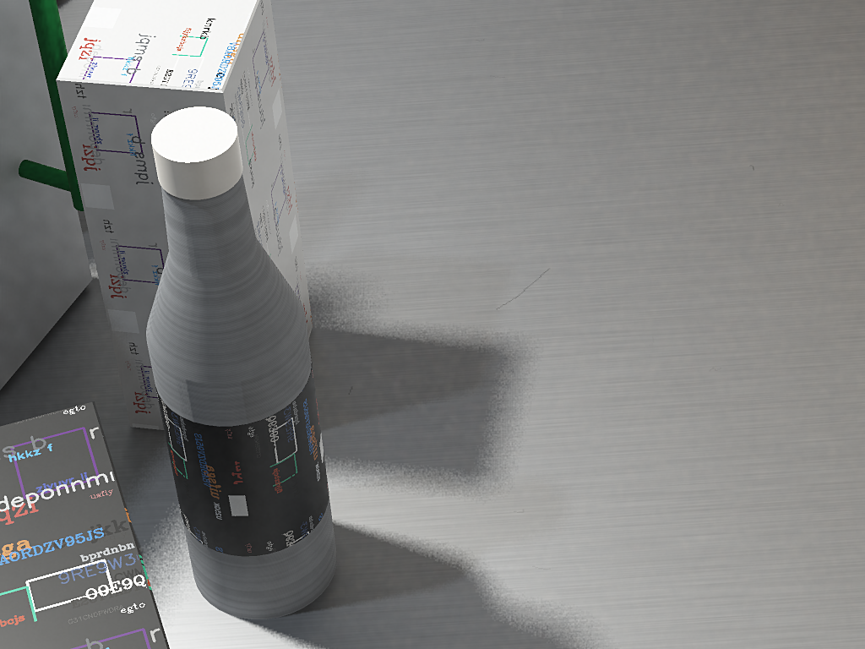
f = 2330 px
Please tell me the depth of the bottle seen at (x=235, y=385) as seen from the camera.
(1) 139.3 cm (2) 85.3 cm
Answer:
2
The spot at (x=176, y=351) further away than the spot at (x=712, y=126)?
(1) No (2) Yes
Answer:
1
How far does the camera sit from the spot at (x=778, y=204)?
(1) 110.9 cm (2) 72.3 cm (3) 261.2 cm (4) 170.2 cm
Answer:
1
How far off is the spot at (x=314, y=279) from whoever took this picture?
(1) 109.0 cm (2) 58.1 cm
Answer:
1
